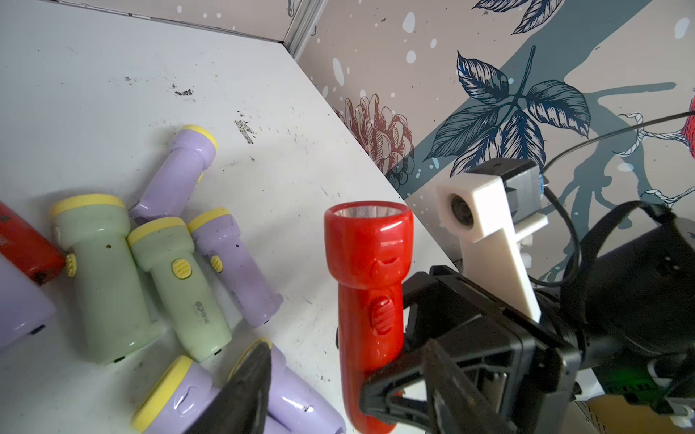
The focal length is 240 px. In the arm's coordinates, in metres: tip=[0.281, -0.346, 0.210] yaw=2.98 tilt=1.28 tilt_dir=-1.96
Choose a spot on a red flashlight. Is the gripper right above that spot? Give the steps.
Red flashlight: pixel (367, 229)
Spot straight below the gripper: (213, 403)
Gap right in the image ≈ -0.006 m, ignoring height (the point only appears right of the landing spot because of the viewpoint)
Gap up in the image ≈ 0.038 m
Image right, in the arm's axes = (cos(yaw), sin(yaw)) = (cos(2.98), sin(2.98)) = (-0.987, 0.161)
Image up, in the arm's axes = (-sin(yaw), cos(yaw)) = (-0.161, -0.987)
Move = gap right * image right + gap up * image up = -0.006 * (-0.987, 0.161) + 0.038 * (-0.161, -0.987) = (0.000, -0.038) m
Goal = tip + move = (0.281, -0.346) + (0.000, -0.038) = (0.281, -0.384) m
Length of the move = sqrt(0.000^2 + (-0.038)^2) = 0.038 m
Lined up (within 0.02 m)? 0.038 >= 0.02, so no
